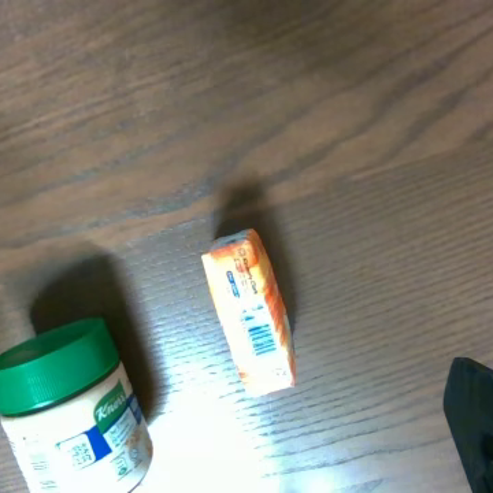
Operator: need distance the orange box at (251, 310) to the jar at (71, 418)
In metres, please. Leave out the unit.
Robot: 0.099
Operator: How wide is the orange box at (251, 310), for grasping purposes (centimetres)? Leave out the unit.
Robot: 3.1
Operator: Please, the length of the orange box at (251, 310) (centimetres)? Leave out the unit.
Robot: 7.6
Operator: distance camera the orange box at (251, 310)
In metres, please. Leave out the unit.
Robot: 0.206
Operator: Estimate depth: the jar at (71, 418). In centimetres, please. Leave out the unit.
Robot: 20.8
